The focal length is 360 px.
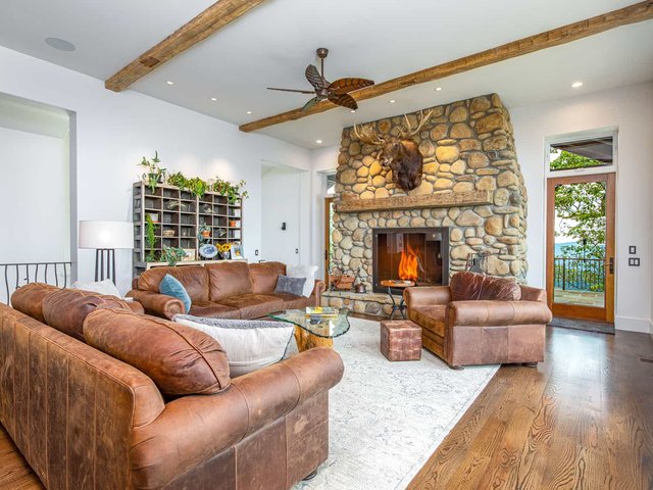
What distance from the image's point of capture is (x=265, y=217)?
8.89 meters

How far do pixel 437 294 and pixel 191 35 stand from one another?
3.74 metres

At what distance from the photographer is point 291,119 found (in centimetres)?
594

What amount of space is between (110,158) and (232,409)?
4795 mm

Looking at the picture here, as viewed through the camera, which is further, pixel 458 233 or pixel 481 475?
pixel 458 233

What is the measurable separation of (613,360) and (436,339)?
5.69ft

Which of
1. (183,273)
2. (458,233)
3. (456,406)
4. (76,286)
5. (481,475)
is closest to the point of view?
(481,475)

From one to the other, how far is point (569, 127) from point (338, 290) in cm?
423

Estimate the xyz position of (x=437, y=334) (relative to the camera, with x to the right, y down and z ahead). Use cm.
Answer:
(107, 86, 350)

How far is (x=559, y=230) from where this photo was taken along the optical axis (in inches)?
209

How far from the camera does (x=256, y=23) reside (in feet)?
11.4

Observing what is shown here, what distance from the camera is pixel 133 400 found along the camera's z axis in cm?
107

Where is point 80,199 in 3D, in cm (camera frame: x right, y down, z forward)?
(-313, -58, 459)

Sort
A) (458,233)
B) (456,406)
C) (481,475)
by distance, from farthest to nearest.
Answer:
(458,233) → (456,406) → (481,475)

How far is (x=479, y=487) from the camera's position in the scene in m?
1.74

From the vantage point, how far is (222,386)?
1255 millimetres

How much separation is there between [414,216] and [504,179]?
4.52ft

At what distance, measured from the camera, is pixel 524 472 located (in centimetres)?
185

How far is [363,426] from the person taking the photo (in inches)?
90.0

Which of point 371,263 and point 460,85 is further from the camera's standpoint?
point 371,263

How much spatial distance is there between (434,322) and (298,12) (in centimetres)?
317

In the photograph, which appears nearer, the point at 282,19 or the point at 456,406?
the point at 456,406

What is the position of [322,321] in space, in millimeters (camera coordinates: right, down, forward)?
(-31, 667, 3180)
